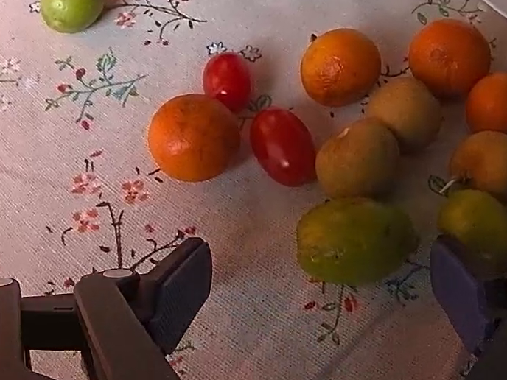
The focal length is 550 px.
Input: For a viewer looking at a mirror reflection of this photo, which item sits on the right-hand side, the green fruit at [354, 242] or the orange at [194, 135]?
Output: The orange
Input: Suppose the orange at [194, 135] stays put and the green fruit at [354, 242] is blown away from it. Would the green fruit at [354, 242] drift to the right in the photo?
Output: Yes
Input: If this photo were flipped upside down, would the orange at [194, 135] appear above the green fruit at [354, 242]?
Output: No
